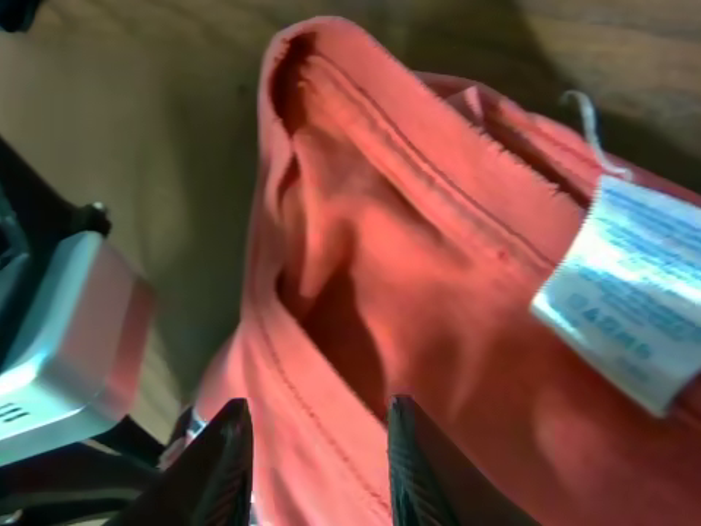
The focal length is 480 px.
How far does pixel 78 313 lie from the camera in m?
0.089

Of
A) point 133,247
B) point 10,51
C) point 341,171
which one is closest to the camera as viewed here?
point 341,171

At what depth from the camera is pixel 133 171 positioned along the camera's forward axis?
256mm

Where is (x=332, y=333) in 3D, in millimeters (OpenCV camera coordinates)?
(-7, 25, 168)

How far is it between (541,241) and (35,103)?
365 mm

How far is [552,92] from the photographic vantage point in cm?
15.0

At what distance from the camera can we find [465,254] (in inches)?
5.76

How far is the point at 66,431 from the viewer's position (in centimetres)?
9.1

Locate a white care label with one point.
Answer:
(657,285)

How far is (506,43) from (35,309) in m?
0.157

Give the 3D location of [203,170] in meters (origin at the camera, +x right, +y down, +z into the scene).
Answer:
(-0.072, -0.045, 0.227)

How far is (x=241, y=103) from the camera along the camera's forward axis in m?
0.220

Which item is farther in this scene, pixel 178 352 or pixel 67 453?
pixel 178 352

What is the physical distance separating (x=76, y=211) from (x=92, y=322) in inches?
1.35

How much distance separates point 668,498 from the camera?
11.6cm

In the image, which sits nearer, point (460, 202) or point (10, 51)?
point (460, 202)

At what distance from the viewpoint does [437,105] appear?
0.143 m

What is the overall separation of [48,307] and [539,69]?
0.152 metres
